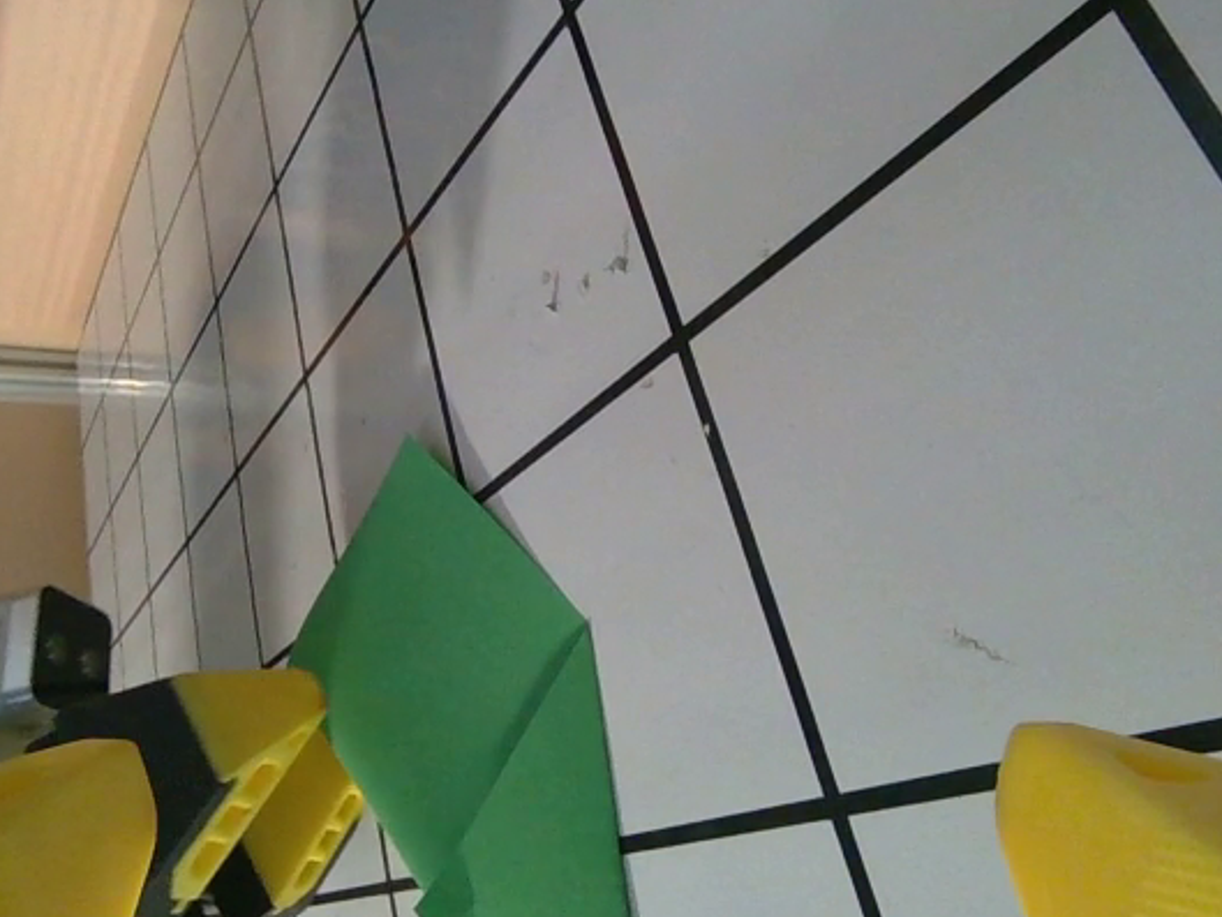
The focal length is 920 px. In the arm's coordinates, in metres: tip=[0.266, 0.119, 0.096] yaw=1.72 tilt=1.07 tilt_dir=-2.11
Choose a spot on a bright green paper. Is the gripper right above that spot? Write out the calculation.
Bright green paper: at (442, 643)
Spot straight below the gripper: (1014, 696)
Offset right in the picture: about -0.165 m
Offset up in the picture: about 0.000 m
Picture right, in the arm's axes = (cos(yaw), sin(yaw)) = (cos(1.72), sin(1.72)) = (-0.149, 0.989)
Picture up, in the arm's axes = (-sin(yaw), cos(yaw)) = (-0.989, -0.149)
Move = offset right * picture right + offset up * picture up = -0.165 * (-0.149, 0.989) + 0.000 * (-0.989, -0.149) = (0.025, -0.163) m
Target = tip + move = (0.266, 0.119) + (0.025, -0.163) = (0.291, -0.044) m
Length of the move = sqrt(0.025^2 + (-0.163)^2) = 0.165 m
Lined up (within 0.02 m)? 0.165 >= 0.02, so no
